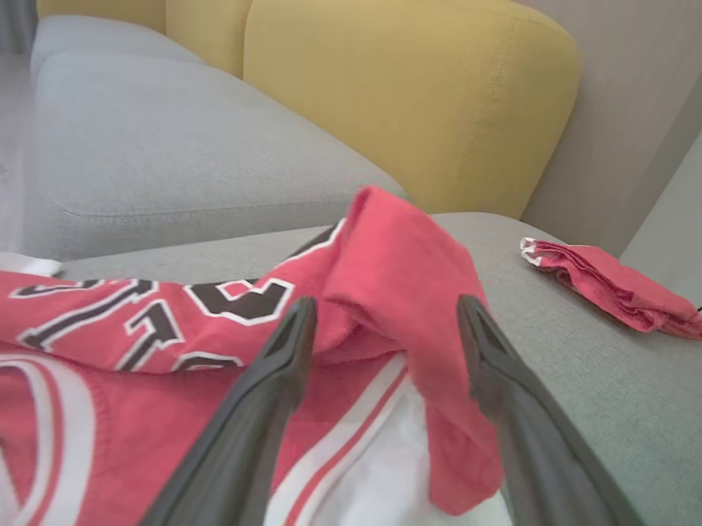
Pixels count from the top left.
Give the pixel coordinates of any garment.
(391, 242)

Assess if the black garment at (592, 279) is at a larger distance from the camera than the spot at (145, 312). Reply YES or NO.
not in this picture

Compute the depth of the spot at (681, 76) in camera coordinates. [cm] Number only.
58.0

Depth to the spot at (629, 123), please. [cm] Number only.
65.6

